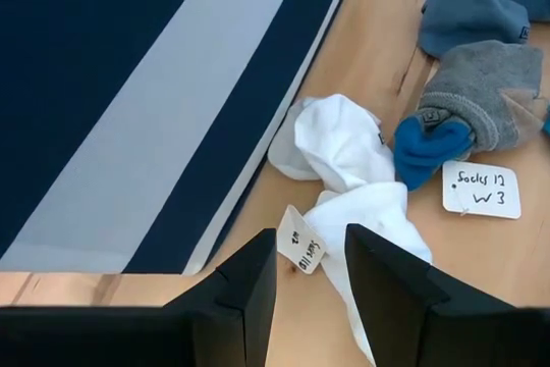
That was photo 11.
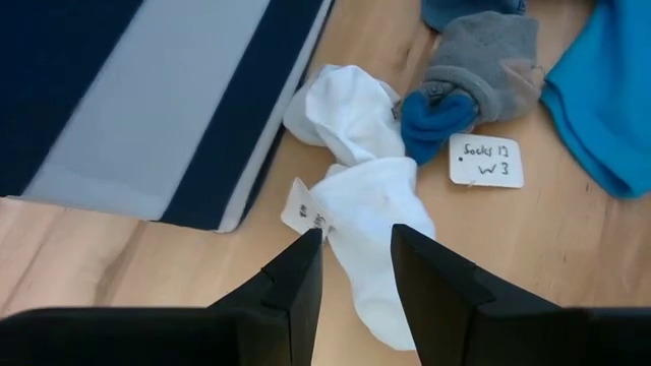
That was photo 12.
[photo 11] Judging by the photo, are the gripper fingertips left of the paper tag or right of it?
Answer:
left
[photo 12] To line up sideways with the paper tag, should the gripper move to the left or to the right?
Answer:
right
